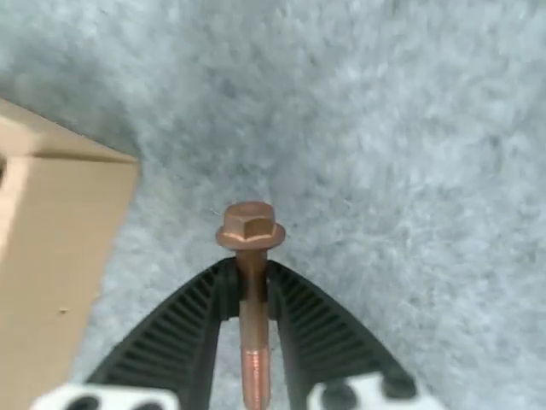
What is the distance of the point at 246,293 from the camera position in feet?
0.399

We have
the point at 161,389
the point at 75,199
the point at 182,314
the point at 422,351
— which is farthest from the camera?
the point at 422,351

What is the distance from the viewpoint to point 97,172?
14.3 centimetres

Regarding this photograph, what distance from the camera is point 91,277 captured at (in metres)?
0.171

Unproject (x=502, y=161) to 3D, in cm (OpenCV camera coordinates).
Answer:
(9.0, -1.7, 15.1)

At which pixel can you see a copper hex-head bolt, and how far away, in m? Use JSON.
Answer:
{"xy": [253, 299], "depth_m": 0.122}

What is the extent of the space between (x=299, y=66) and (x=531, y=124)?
0.093m

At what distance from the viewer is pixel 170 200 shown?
0.175 metres

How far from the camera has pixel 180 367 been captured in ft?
0.263

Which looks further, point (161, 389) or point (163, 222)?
point (163, 222)

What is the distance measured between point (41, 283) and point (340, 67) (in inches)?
5.54

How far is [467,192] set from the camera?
0.505ft

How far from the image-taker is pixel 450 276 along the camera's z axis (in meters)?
0.157

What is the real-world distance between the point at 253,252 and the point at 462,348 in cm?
10.4

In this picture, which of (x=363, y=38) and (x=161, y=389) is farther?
(x=363, y=38)

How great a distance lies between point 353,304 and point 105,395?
0.113 meters

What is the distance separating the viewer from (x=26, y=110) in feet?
0.571

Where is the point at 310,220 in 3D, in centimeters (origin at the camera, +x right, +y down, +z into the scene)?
(1.7, 0.7, 16.5)
